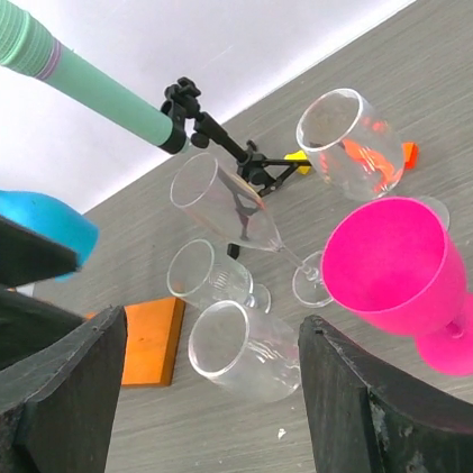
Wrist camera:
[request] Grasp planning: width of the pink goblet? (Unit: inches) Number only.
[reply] 2.7
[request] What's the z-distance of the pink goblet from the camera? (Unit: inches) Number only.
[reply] 14.6
